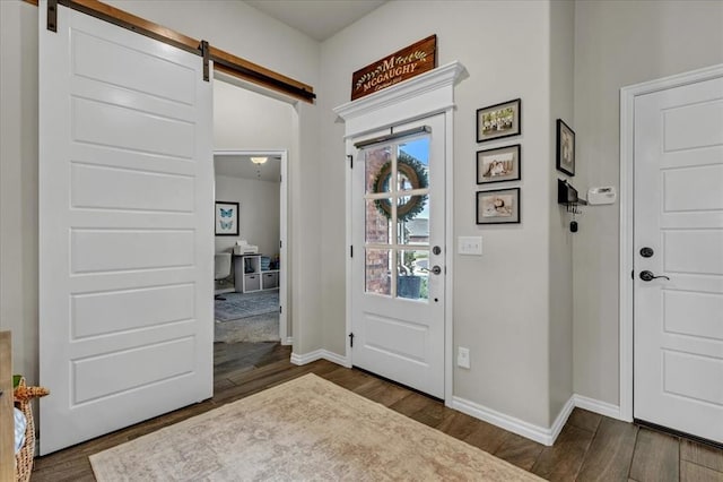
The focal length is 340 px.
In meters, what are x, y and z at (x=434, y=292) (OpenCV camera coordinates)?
(0.52, 0.37, 2.47)

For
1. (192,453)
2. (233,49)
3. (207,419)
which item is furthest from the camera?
(233,49)

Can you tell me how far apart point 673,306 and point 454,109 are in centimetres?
180

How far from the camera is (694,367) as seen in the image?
199cm

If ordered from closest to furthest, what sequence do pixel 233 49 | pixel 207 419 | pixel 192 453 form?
pixel 192 453 → pixel 207 419 → pixel 233 49

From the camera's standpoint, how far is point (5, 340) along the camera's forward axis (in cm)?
140

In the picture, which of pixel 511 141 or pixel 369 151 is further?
pixel 369 151

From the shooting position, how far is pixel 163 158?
2285mm

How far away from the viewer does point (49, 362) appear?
1890mm

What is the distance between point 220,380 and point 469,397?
1.95m

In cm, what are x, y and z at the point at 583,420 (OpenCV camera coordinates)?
(142, 115, 221)

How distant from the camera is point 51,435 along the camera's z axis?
6.21 ft

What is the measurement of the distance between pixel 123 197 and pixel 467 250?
2.20 metres

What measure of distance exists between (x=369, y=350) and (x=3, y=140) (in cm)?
268

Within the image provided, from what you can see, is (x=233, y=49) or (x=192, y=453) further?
(x=233, y=49)

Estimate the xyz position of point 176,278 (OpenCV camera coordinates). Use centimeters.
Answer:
(-126, 26, 235)

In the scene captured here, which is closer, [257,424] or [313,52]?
[257,424]

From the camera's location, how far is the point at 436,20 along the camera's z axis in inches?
97.1

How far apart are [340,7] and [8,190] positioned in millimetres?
2594

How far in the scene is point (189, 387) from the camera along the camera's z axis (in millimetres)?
2412

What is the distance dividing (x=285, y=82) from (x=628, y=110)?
256cm

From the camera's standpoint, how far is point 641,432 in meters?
2.06

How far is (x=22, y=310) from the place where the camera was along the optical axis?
6.14ft
